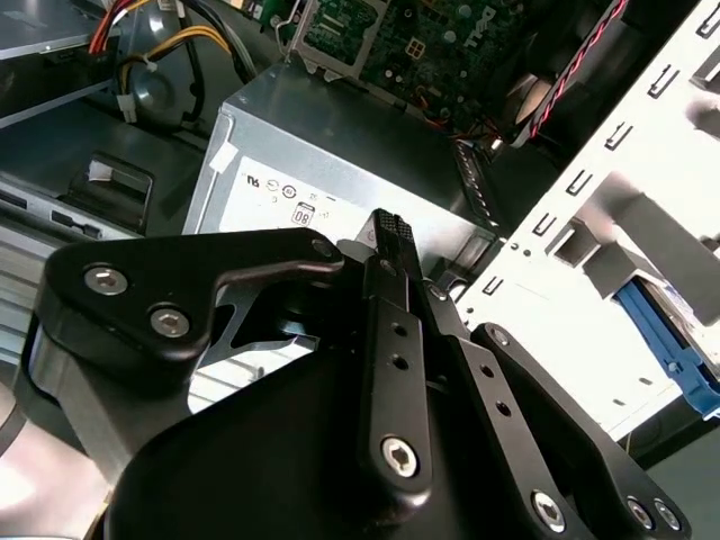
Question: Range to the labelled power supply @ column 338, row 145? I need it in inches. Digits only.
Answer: 8.2

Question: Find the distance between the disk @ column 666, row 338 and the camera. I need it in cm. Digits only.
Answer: 31.1

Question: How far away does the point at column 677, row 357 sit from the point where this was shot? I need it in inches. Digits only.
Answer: 11.7

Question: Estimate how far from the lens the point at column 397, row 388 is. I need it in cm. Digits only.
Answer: 7.6

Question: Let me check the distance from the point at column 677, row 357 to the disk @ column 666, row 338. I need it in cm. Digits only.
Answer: 1.8

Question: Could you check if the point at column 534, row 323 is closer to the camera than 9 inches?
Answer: no

